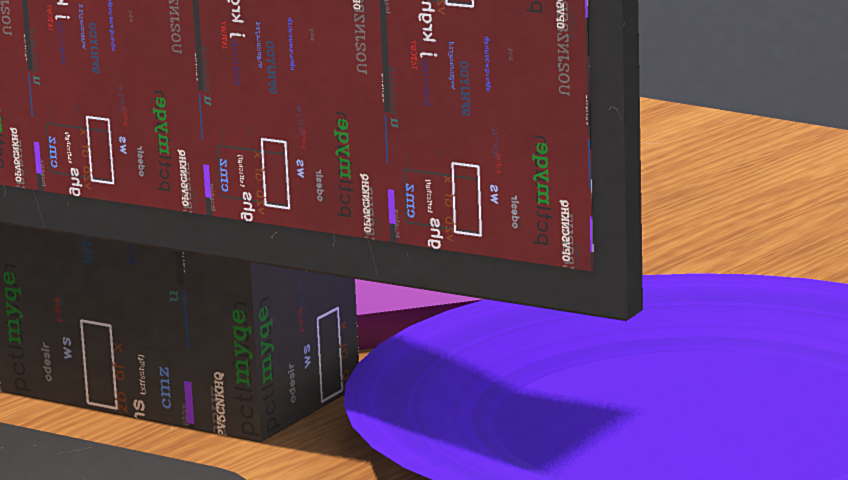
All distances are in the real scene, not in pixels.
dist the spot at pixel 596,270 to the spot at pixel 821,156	580 mm.
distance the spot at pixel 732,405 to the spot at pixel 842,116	3017 mm.
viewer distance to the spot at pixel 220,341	881 mm.
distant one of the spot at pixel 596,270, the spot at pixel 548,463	The spot at pixel 548,463.
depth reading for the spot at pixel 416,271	667 mm.
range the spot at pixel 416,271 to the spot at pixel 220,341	225 mm.
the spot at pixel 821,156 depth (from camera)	1199 mm.
